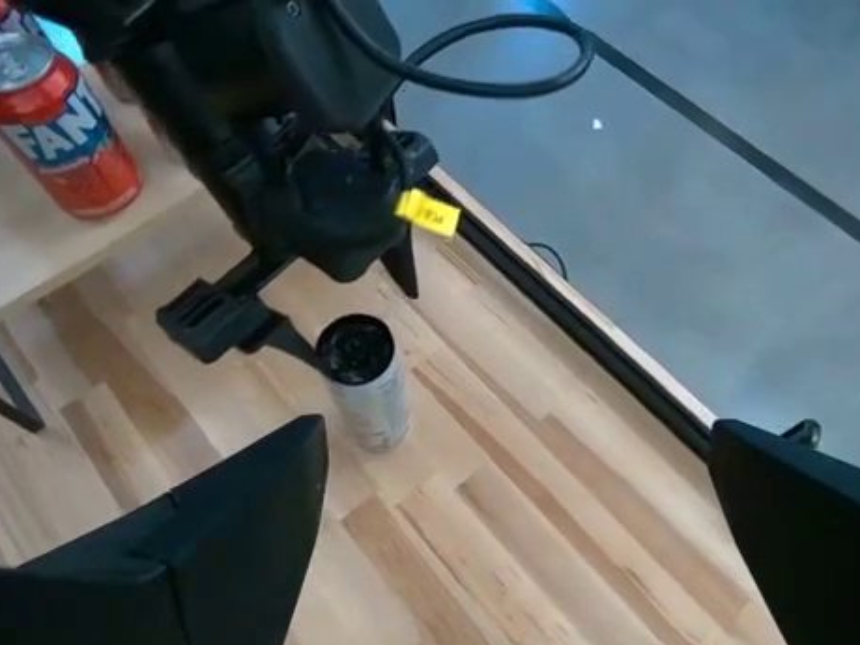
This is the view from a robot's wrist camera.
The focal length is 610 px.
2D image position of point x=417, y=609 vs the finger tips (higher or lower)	lower
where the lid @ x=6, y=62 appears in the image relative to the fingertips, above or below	above
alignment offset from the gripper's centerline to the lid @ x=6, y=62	left: 12.0 inches and up: 3.3 inches
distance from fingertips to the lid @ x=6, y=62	17.5 inches
